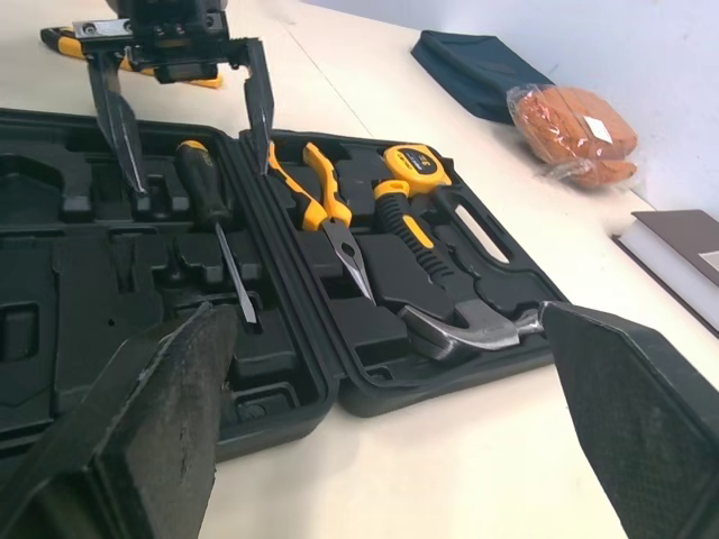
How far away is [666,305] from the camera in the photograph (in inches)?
16.22

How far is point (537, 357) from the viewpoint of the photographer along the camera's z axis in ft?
0.856

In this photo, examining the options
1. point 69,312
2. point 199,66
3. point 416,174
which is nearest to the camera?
point 69,312

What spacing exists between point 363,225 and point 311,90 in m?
0.252

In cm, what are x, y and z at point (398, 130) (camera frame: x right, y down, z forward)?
(4.0, -15.2, 48.9)

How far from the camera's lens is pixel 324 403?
190mm

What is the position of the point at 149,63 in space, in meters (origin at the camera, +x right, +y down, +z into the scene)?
(-0.129, -0.124, 0.264)

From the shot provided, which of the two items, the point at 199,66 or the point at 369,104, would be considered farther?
the point at 369,104

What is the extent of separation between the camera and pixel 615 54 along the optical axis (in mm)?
622

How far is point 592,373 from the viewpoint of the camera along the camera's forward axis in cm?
7.9

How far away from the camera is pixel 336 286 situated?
257 millimetres

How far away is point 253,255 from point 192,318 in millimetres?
170

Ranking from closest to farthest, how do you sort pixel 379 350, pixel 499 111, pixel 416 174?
pixel 379 350 → pixel 416 174 → pixel 499 111

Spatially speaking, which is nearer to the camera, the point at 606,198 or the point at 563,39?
the point at 606,198

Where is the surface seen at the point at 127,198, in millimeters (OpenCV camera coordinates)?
(-138, -41, 256)

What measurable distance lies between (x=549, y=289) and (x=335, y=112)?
289 mm

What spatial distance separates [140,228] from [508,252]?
0.249 meters

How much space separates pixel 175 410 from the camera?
0.065 meters

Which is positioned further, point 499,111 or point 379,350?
point 499,111

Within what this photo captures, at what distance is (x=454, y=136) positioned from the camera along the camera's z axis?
53.2 centimetres

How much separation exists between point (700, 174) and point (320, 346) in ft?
1.913

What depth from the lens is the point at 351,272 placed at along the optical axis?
259 mm
